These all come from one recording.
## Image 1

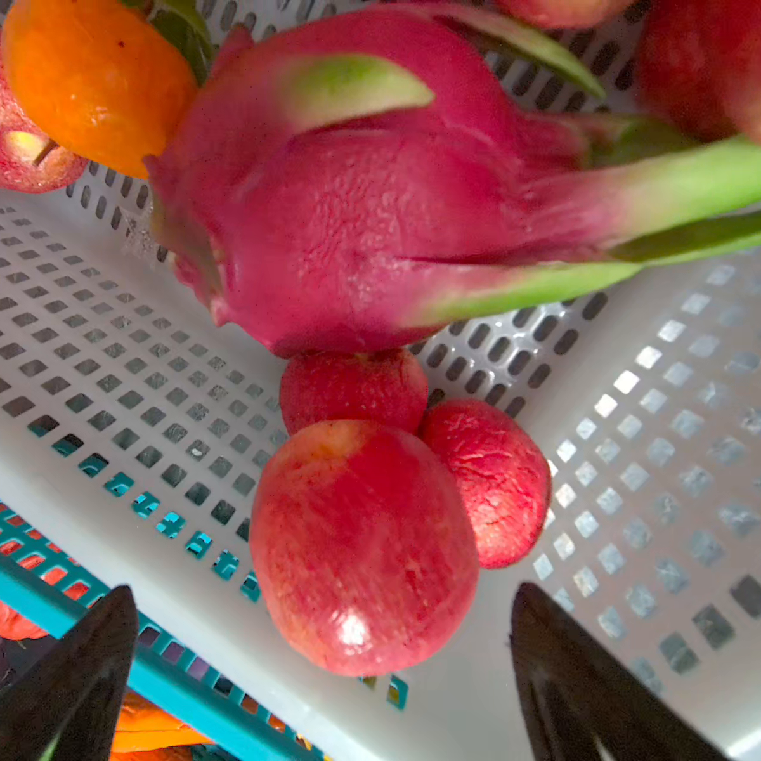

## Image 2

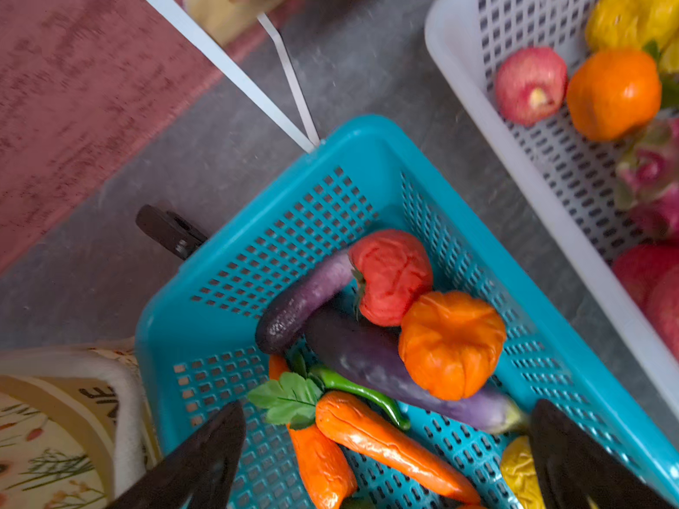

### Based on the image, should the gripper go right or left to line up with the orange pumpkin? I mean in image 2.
right

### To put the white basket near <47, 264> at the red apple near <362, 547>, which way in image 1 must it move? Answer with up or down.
down

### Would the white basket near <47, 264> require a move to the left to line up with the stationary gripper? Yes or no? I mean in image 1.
no

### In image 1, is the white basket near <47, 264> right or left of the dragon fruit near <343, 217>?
left

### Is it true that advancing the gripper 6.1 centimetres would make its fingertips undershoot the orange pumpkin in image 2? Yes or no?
yes

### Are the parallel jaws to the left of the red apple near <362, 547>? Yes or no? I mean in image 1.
yes

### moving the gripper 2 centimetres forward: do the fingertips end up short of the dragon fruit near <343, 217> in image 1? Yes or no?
yes

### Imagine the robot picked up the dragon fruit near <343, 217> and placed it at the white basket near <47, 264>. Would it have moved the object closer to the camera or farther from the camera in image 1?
farther

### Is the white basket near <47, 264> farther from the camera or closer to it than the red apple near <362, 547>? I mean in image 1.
farther

